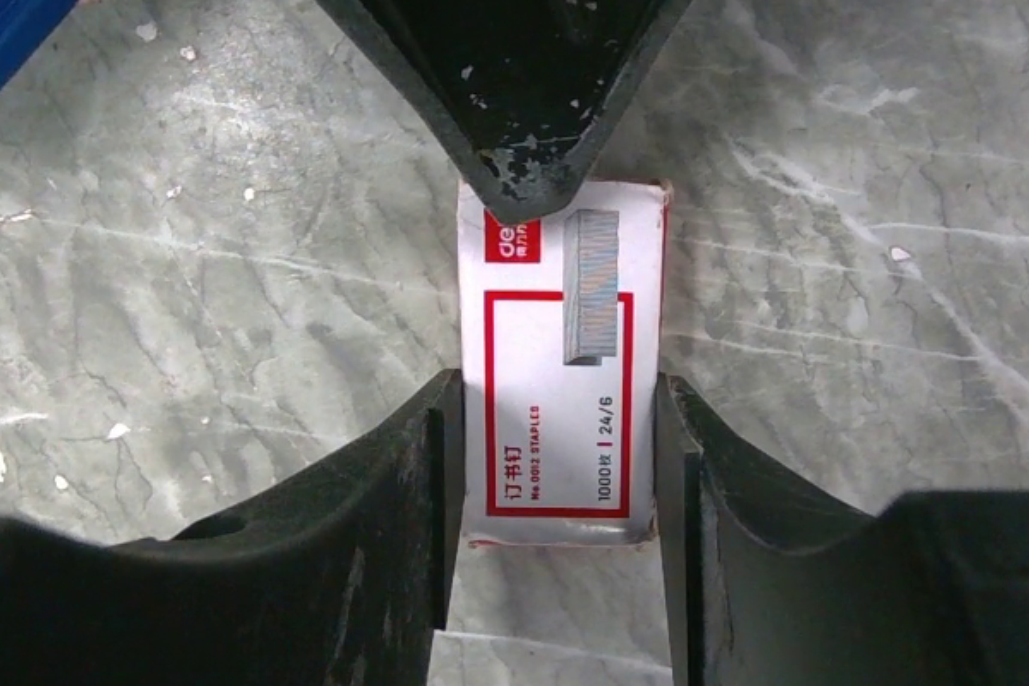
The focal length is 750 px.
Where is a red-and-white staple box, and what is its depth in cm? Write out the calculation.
Location: (559, 335)
Opposite edges: (463, 363), (657, 363)
Apparent span = 657 - 463 = 194 px
Real span ~ 3.5 cm
Depth = focal length * real span / apparent span = 750 * 3.5 / 194 = 13.5 cm
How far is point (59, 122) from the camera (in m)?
0.14
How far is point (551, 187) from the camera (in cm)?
11.5
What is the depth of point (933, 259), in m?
0.15
